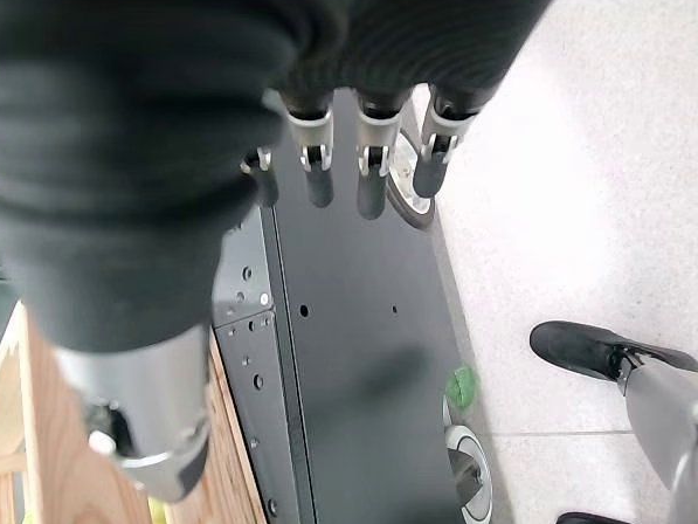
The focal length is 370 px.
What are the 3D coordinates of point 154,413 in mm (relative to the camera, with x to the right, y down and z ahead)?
(-40, 32, 73)

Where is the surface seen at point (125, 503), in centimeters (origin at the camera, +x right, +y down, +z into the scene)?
(-14.3, 15.5, 22.1)

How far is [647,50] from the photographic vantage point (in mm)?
550

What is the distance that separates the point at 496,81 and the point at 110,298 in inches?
3.76

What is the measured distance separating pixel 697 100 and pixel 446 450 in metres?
0.55

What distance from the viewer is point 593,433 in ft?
1.74

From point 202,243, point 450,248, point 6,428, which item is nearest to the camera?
point 202,243

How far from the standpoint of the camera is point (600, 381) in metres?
0.53

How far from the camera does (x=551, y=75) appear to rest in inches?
24.55

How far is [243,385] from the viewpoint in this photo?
0.998 ft

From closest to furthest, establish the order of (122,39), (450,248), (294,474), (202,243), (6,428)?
(122,39) < (202,243) < (294,474) < (6,428) < (450,248)

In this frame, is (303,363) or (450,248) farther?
(450,248)

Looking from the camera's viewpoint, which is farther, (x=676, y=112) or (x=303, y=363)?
(x=676, y=112)

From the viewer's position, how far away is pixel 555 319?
0.57 metres

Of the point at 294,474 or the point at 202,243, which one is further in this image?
the point at 294,474

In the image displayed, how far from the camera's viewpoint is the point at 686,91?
51.8 centimetres

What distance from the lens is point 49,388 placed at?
8.50 inches

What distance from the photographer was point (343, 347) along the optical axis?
1.158 feet

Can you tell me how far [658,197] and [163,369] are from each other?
2.109 ft

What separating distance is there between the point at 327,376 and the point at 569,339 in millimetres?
387

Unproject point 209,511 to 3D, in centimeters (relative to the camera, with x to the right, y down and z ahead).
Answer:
(-10.0, 18.1, 25.3)

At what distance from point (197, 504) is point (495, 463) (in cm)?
50.7

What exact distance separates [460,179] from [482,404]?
0.39m
